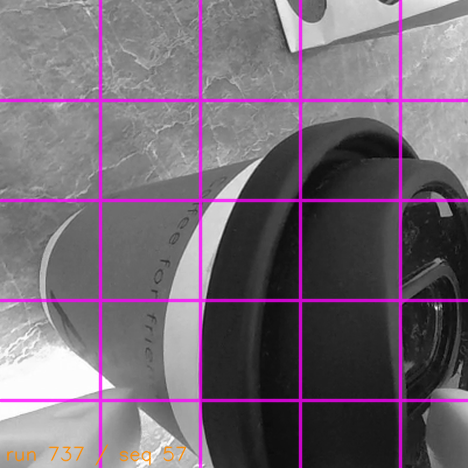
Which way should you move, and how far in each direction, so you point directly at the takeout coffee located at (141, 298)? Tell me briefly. Move the gripper 1.1 in left and 0.9 in up.
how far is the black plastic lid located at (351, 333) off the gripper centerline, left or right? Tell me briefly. 0.4 in right to line up with the black plastic lid located at (351, 333).
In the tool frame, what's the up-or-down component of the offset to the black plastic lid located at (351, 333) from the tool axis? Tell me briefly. It's 1.2 in up.
